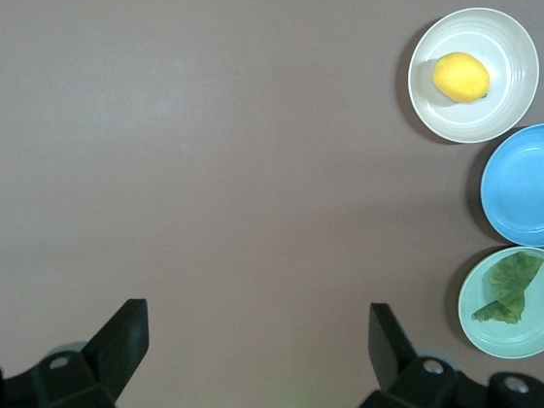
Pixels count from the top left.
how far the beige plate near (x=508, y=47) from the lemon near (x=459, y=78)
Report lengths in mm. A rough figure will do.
119 millimetres

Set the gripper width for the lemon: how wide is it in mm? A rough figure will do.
81 millimetres

